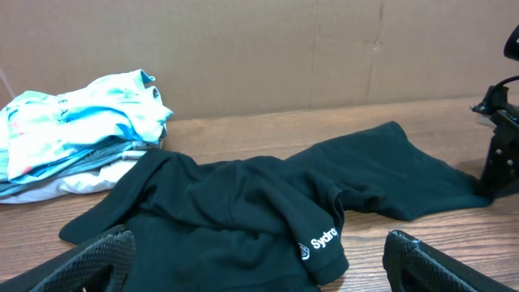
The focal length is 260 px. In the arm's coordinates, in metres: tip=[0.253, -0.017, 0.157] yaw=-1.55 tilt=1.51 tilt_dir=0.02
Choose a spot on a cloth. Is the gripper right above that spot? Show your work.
Cloth: at (235, 222)
Spot straight below the gripper: below the picture
Gap right in the picture ~ -0.031 m
Gap up in the picture ~ 0.151 m
Picture right, in the arm's axes = (cos(yaw), sin(yaw)) = (cos(-1.55), sin(-1.55)) = (0.021, -1.000)
Picture up, in the arm's axes = (-sin(yaw), cos(yaw)) = (1.000, 0.021)
Move = gap right * picture right + gap up * picture up = -0.031 * (0.021, -1.000) + 0.151 * (1.000, 0.021) = (0.150, 0.034) m
Goal = tip + move = (0.253, -0.017) + (0.150, 0.034) = (0.403, 0.017) m
Length of the move = sqrt(0.150**2 + 0.034**2) = 0.154 m
Lined up (within 0.02 m)? 0.154 >= 0.02, so no
